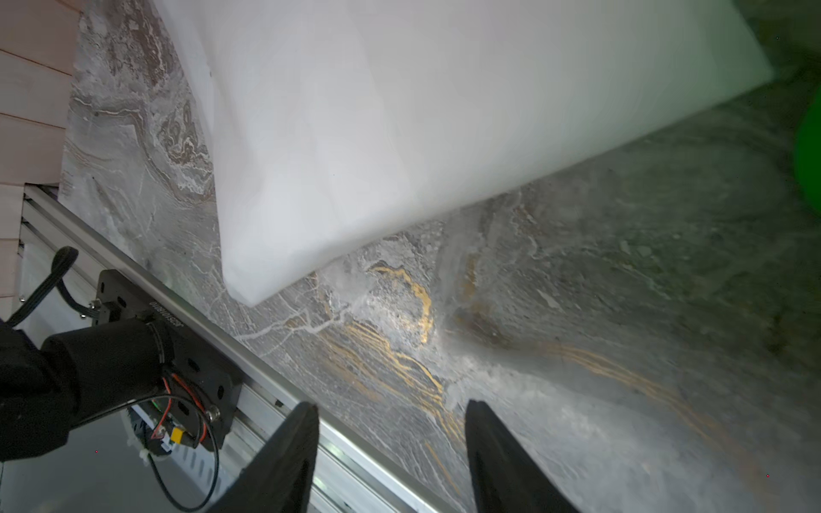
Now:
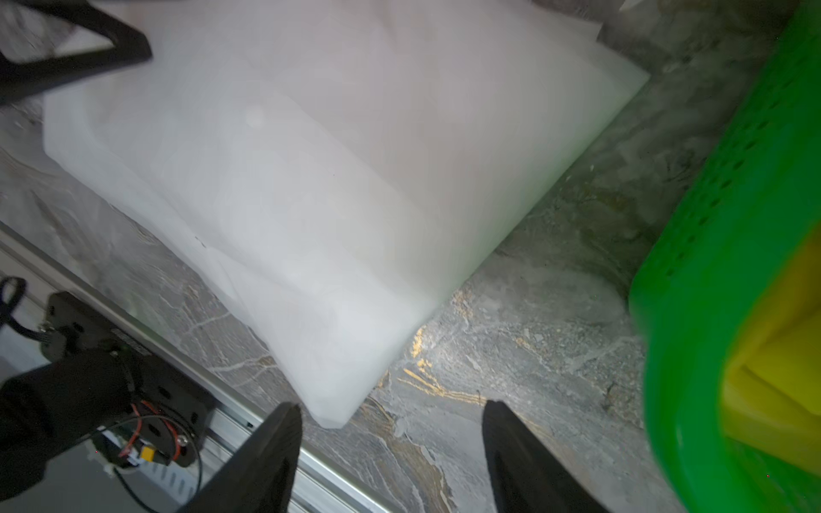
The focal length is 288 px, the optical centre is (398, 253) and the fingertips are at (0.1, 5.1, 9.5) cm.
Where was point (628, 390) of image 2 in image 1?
[815, 318]
